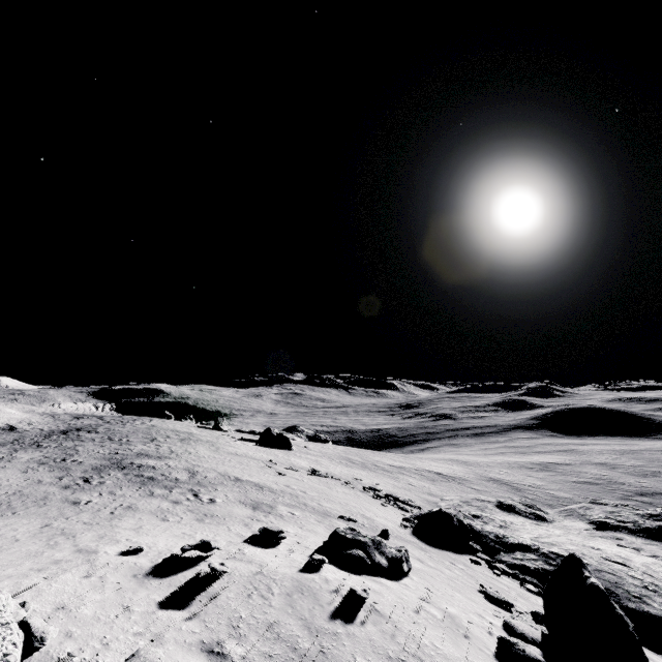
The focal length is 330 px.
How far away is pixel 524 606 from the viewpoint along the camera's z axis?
13.4m

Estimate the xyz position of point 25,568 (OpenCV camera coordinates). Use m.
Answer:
(-7.37, 5.72, 7.98)

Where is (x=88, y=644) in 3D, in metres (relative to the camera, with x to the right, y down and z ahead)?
(-3.88, 5.02, 5.29)

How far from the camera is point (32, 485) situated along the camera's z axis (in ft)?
62.1

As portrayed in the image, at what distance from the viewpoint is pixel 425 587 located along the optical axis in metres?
11.2

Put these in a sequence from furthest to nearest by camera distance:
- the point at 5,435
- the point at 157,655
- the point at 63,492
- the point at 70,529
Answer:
the point at 5,435 → the point at 63,492 → the point at 70,529 → the point at 157,655

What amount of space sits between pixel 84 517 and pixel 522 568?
22.6m

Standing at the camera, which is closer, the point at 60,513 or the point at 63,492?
the point at 60,513

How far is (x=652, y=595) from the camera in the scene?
16578 mm

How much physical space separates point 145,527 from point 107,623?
25.9 ft

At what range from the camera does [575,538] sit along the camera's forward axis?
977 inches

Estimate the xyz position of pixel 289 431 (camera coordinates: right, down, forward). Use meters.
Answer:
(-10.03, 24.15, 79.25)

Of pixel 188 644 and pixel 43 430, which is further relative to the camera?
pixel 43 430

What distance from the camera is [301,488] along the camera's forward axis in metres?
25.5

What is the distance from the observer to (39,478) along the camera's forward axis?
2061 cm

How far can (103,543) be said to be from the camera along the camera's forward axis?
33.3 ft

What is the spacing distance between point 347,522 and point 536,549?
40.9ft

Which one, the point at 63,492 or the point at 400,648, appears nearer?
the point at 400,648

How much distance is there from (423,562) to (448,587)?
2.78 m

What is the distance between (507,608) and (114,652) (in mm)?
13392

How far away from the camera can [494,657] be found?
7879mm

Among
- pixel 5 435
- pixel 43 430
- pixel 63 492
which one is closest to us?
pixel 63 492

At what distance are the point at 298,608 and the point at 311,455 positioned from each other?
43531 millimetres
